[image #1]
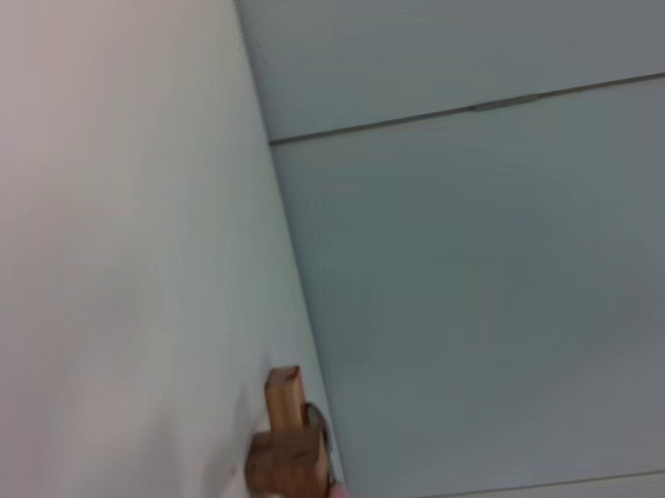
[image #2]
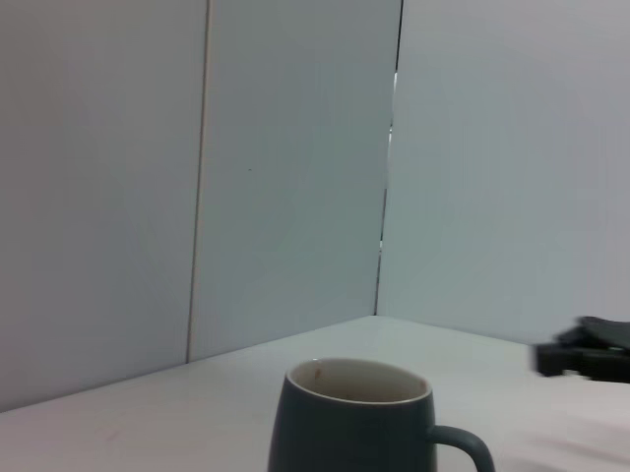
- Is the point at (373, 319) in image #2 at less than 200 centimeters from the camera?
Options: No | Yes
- Yes
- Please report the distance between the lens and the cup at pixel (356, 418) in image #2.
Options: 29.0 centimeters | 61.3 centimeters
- 29.0 centimeters
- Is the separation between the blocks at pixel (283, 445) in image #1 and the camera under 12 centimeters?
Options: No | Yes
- No
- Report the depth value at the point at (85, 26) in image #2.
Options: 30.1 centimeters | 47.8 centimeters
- 47.8 centimeters
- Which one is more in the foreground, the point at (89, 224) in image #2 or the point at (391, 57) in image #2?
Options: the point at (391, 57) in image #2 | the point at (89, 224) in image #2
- the point at (89, 224) in image #2
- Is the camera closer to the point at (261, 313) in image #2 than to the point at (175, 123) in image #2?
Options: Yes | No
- No
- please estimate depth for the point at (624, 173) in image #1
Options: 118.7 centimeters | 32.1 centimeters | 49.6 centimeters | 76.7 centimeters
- 49.6 centimeters
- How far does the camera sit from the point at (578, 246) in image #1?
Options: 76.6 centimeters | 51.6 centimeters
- 51.6 centimeters
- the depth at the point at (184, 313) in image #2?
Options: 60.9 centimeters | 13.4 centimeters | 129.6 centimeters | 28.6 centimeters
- 60.9 centimeters
